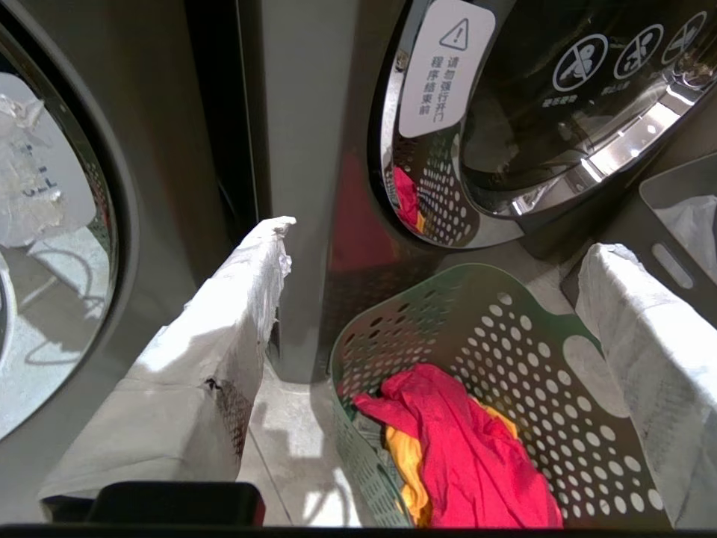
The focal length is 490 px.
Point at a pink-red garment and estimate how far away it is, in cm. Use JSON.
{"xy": [485, 484], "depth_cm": 59.9}
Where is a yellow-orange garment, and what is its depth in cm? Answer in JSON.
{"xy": [402, 443], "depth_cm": 63.3}
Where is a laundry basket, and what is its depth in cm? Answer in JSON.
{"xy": [465, 323], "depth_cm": 68.5}
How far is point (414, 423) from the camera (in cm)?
63.6
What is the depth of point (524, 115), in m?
0.473
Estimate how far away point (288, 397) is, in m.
0.780
